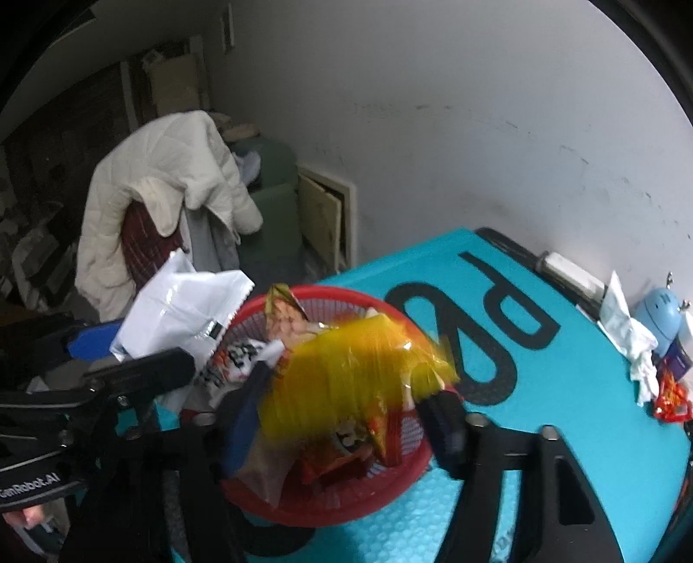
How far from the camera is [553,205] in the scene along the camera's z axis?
31.0cm

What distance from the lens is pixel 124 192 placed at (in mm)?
438

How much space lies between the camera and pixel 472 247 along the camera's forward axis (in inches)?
13.97

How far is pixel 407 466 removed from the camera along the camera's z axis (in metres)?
0.12

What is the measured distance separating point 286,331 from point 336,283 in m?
0.13

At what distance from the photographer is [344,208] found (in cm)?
83.3

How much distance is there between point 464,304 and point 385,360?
0.728ft

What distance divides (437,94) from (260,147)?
799 mm

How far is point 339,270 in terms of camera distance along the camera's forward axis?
3.394 ft

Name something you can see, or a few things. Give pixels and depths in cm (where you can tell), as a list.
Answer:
- crumpled tissue (628, 338)
- teal table (563, 390)
- yellow snack packet (347, 373): 9.6 cm
- red basket (390, 498): 10.9 cm
- white packet (182, 312): 10.2 cm

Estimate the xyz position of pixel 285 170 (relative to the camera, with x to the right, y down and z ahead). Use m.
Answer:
(-0.225, -0.503, 0.973)

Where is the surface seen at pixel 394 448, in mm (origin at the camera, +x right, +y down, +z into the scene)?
(25, 71, 108)

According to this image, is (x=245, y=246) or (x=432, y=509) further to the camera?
(x=245, y=246)

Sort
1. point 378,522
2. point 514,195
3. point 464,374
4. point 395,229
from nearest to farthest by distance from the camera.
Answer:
point 378,522
point 464,374
point 514,195
point 395,229

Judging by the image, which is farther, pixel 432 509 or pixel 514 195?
pixel 514 195

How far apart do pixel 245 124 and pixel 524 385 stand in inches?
63.62

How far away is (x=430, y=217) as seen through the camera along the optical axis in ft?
1.86

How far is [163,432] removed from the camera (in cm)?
6.5
